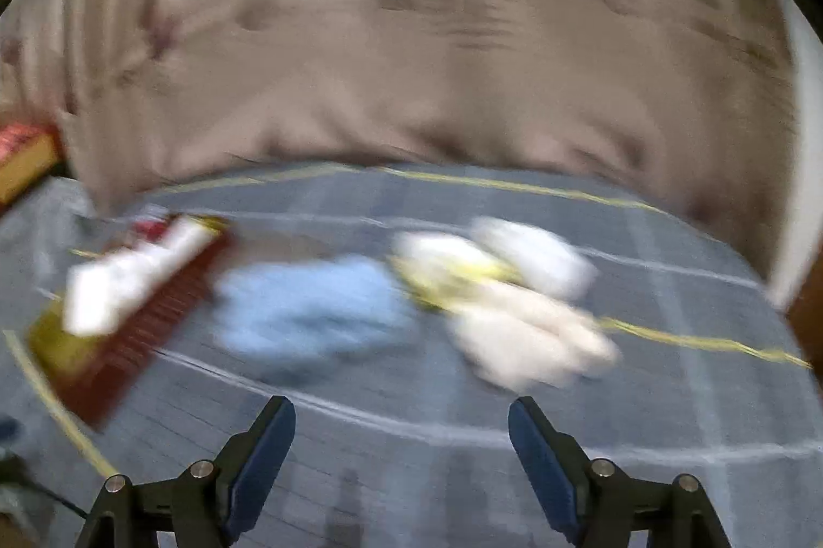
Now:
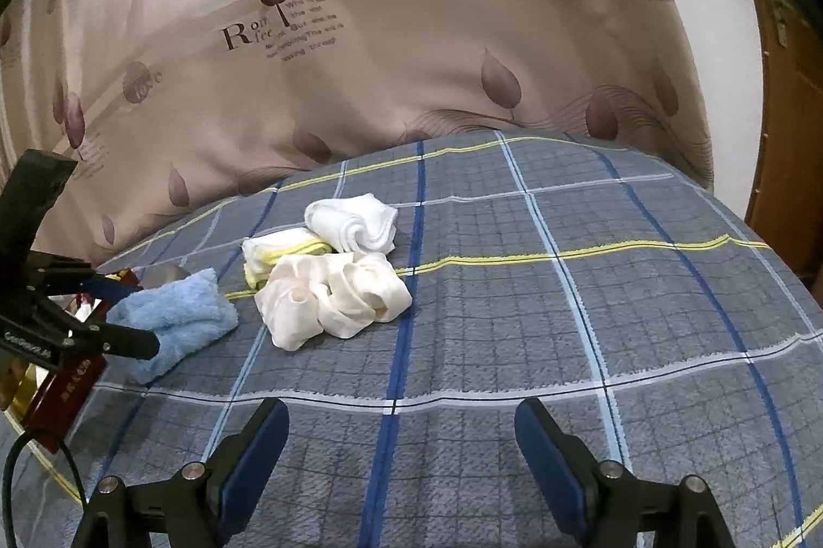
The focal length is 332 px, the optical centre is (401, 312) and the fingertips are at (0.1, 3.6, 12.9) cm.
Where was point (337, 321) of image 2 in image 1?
[551, 368]
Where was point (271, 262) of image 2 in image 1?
[465, 278]
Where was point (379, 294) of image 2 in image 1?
[592, 351]
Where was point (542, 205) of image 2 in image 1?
[674, 287]
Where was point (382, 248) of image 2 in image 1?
[576, 299]
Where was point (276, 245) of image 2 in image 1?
[460, 257]
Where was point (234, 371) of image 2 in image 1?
[415, 394]
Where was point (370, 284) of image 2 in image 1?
[584, 338]
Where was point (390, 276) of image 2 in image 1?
[597, 334]
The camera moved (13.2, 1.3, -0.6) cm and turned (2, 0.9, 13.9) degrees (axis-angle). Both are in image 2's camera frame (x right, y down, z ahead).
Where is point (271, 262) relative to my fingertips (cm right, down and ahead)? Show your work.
In image 1: (465, 278)
Lens distortion: small
Corrected for the turn = (465, 278) rotated by (-2, -0.9, -13.9) degrees = (451, 276)
Disparity in x = 451 - 271 = 180 px
Pixels from centre = 451 - 401 = 50 px
Depth = (focal length * move right - pixels from centre * move ahead) / disparity = (332 * 13.2 - 50 * (-0.6)) / 180 = (4382.4 - (-30)) / 180 = 4412.4 / 180 = 24.5 cm
Right of the camera ~ -10.2 cm
Down from the camera ~ -3.9 cm
Offset = (right, down, depth) - fingertips = (-10.2, -3.9, 24.5) - (0.1, 3.6, 12.9) = (-10.3, -7.5, 11.6) cm
Between the fingers? no
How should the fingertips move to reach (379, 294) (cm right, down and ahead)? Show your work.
In image 1: (592, 351)
Lens distortion: too large to triangulate
Depth ~ 18.6 cm
Right of the camera = (x - centre x) * depth / focal length = (379 - 401) * 18.6 / 332 = -1.2 cm
Down from the camera = (y - centre y) * depth / focal length = (294 - 312) * 18.6 / 332 = -1.0 cm
Offset = (right, down, depth) - fingertips = (-1.2, -1.0, 18.6) - (0.1, 3.6, 12.9) = (-1.3, -4.6, 5.7) cm
Between the fingers? no
